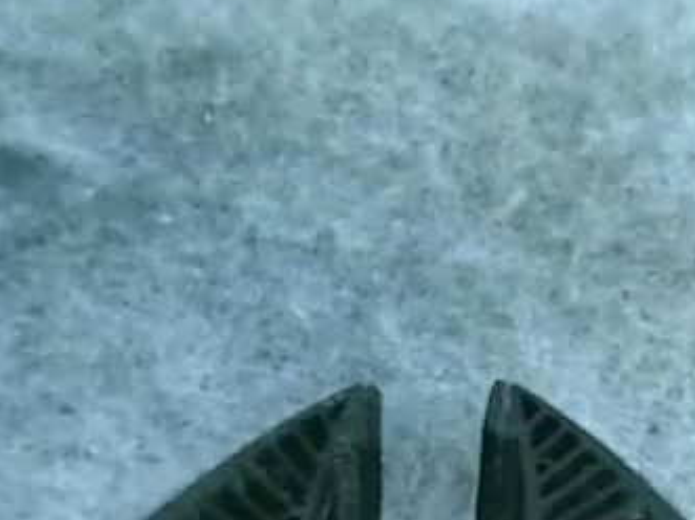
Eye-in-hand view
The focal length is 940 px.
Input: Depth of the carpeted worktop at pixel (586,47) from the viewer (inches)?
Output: Looks like 4.8 in.
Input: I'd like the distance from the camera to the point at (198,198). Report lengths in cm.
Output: It's roughly 12.0 cm from the lens.
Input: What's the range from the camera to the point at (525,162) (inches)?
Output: It's roughly 4.8 in from the lens.
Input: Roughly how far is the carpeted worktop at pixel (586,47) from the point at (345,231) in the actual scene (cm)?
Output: About 4.0 cm, straight-line.
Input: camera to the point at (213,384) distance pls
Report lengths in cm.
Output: Around 12.3 cm.
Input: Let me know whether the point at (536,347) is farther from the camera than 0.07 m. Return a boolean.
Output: true
